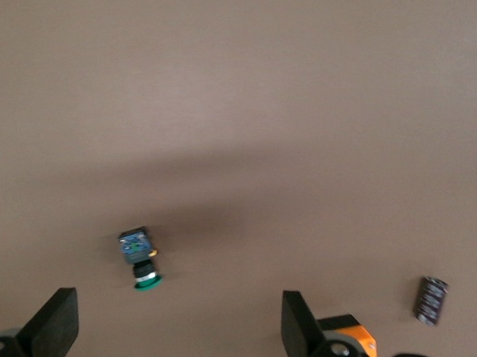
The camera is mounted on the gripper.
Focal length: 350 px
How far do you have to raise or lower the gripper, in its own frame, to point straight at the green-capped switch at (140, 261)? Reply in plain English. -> The up/down move of the end effector in its own frame that lines it up with the green-capped switch at (140, 261) is 9.3 centimetres down.
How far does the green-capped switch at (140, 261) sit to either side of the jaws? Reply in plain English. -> The side-to-side move that centers the gripper on the green-capped switch at (140, 261) is 7.4 centimetres to the left.
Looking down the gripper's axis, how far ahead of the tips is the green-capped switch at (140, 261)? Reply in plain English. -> The approach-axis offset between the TCP and the green-capped switch at (140, 261) is 29.1 centimetres.
